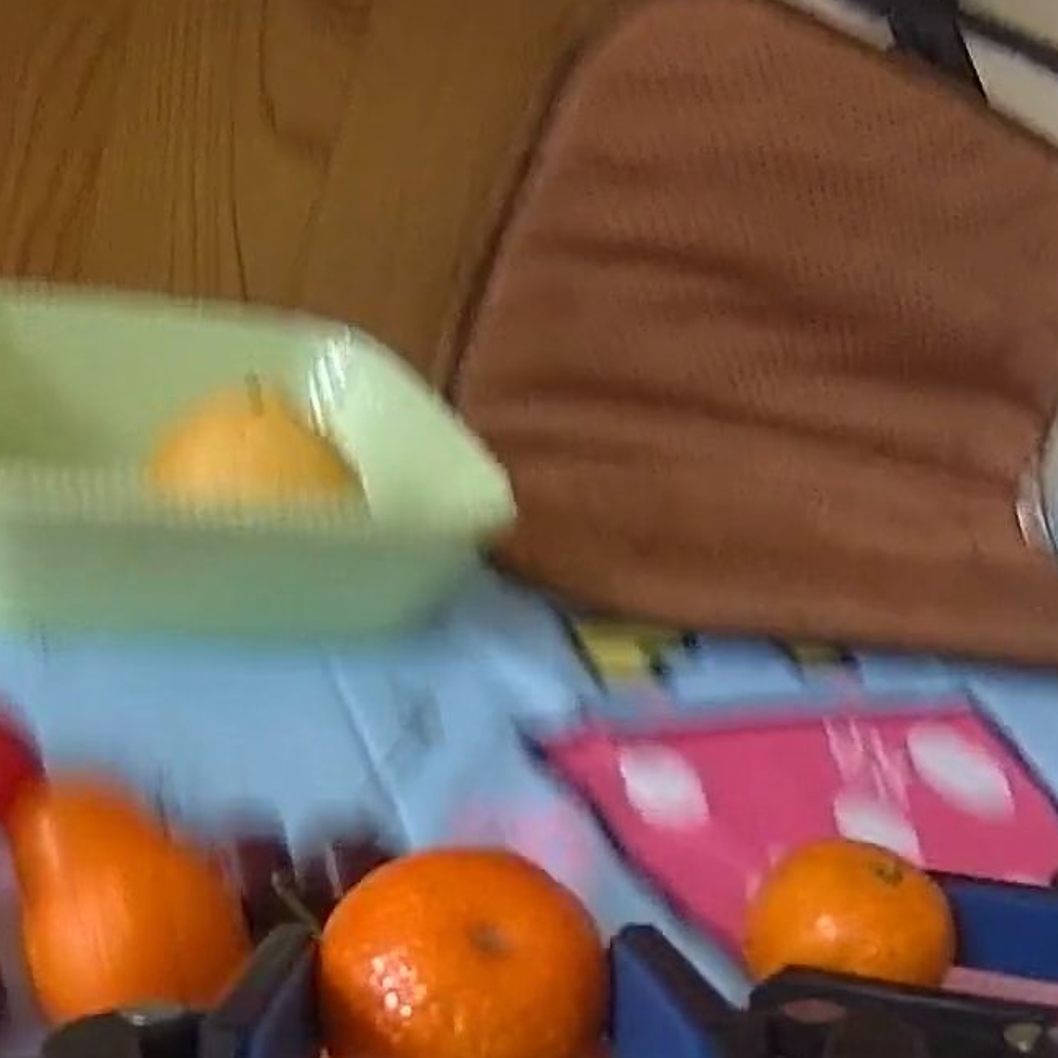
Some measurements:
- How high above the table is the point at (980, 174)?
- Its height is 181 millimetres.
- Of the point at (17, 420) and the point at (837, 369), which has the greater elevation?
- The point at (837, 369) is higher.
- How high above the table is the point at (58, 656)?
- Its height is 0 millimetres.
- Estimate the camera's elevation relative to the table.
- The camera is at 188 millimetres.
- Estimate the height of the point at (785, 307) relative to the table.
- Its height is 88 millimetres.
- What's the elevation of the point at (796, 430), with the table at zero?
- Its height is 30 millimetres.
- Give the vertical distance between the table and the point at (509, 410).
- It's 17 millimetres up.
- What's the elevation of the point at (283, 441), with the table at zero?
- It's 55 millimetres up.
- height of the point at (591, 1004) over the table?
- Its height is 90 millimetres.
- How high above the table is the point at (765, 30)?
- Its height is 205 millimetres.
